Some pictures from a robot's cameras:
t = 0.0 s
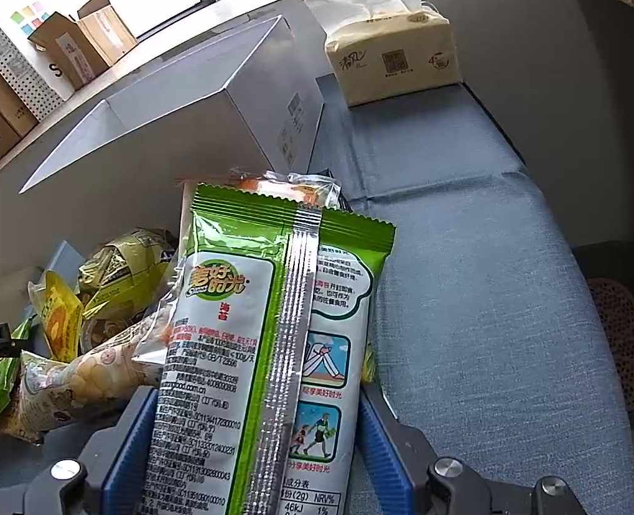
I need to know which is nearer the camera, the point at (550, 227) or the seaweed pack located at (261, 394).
The seaweed pack located at (261, 394)
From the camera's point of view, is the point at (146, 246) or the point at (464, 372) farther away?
The point at (146, 246)
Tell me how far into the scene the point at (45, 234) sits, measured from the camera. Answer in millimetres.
About 721 mm
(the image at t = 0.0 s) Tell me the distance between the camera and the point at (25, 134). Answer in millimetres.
About 732 mm
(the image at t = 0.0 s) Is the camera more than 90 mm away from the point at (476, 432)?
Yes
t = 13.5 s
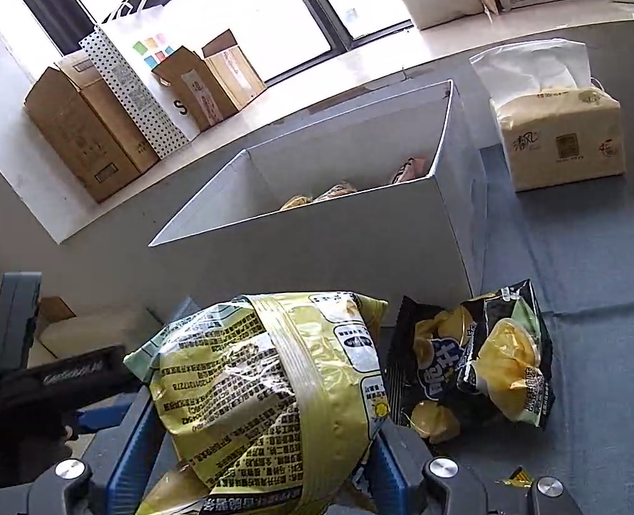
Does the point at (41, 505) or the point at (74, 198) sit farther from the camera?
The point at (74, 198)
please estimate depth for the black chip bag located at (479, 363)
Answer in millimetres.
About 194 mm
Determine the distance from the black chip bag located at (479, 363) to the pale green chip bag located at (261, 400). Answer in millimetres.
About 153 mm
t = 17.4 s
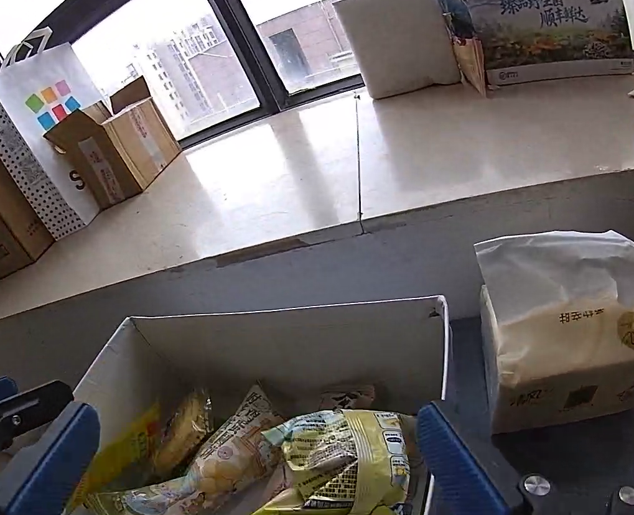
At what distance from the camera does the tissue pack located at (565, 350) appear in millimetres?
About 207 mm
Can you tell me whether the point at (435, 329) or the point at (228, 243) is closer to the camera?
The point at (435, 329)
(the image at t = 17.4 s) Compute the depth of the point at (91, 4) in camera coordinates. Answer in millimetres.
About 650 mm
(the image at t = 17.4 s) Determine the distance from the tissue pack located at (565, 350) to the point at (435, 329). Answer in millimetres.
About 93 mm
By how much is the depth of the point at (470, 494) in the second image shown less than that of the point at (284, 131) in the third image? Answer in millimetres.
571 mm
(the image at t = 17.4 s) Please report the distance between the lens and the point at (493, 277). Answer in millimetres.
About 237 mm
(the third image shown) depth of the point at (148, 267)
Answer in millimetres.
About 390 mm
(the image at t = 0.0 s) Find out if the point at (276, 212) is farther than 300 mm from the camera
No
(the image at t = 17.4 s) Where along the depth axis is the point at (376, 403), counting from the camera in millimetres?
About 298 mm
